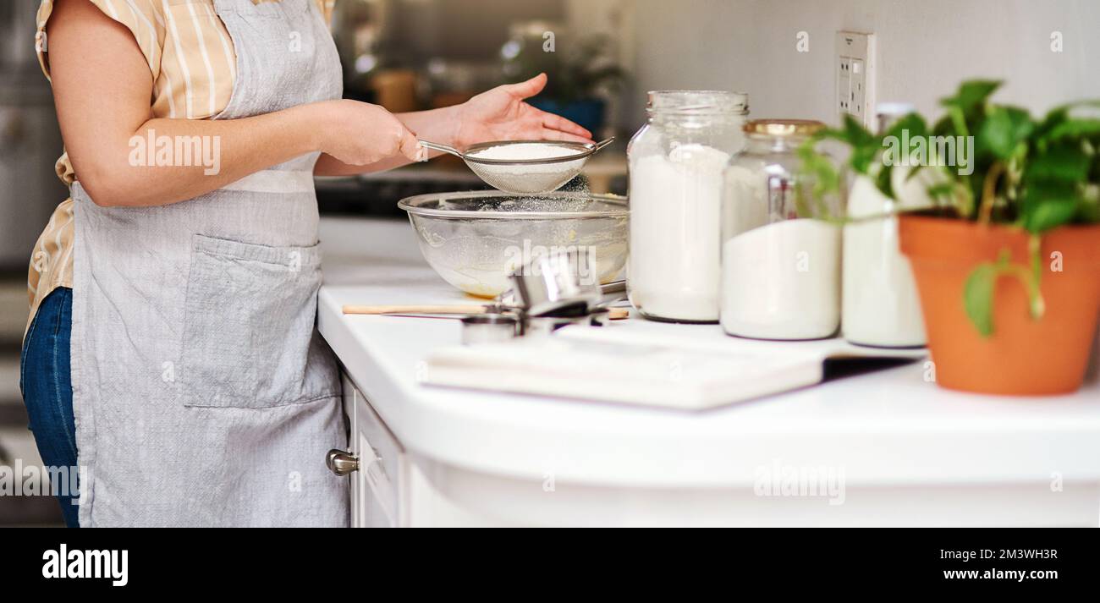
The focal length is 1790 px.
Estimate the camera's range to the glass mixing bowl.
2.15 meters.

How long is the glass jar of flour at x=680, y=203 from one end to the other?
0.25 meters.

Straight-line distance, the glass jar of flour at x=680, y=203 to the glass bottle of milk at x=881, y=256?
0.25 meters.

